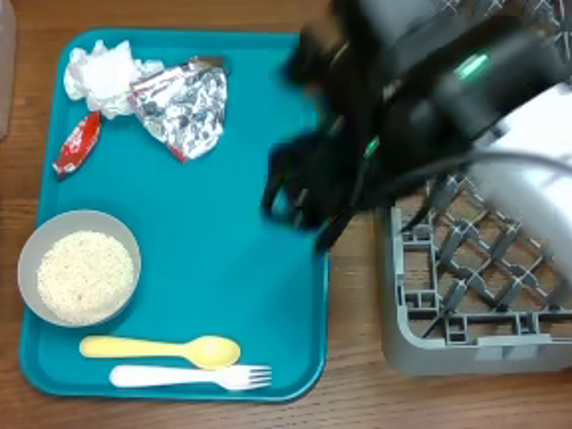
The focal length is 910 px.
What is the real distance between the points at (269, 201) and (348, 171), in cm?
8.8
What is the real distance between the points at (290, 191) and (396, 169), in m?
0.08
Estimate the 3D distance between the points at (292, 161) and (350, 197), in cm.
4.8
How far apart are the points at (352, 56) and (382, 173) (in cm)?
8.4
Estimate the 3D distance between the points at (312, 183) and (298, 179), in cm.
2.3
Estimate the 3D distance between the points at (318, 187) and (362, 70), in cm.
9.3
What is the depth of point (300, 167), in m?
0.64
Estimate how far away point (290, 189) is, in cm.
64.7
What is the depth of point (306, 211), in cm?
65.5
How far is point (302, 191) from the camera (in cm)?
65.1
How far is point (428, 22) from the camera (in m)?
0.56
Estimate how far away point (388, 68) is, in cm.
55.2
